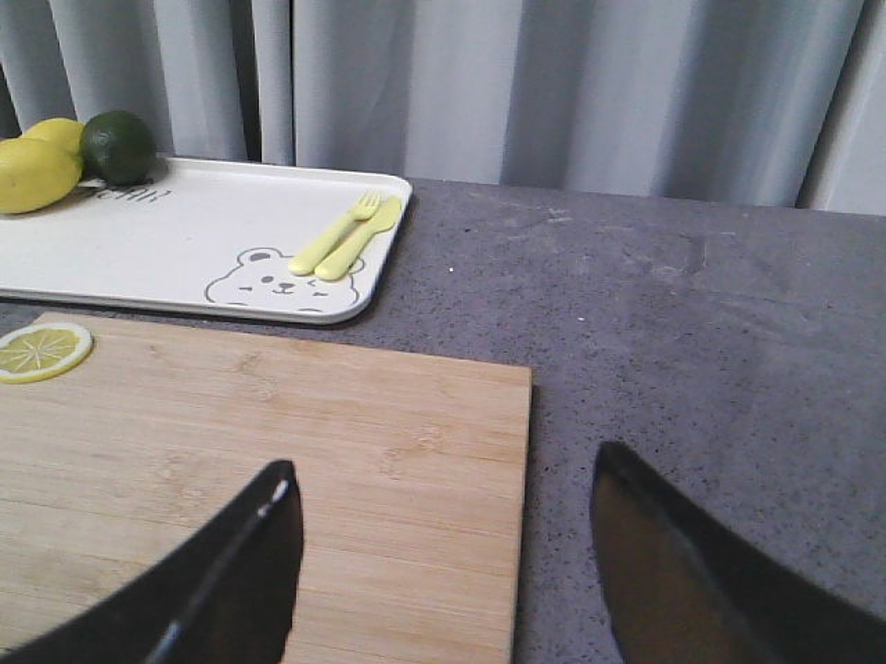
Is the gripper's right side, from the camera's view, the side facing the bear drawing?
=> no
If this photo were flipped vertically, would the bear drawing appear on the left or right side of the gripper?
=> left
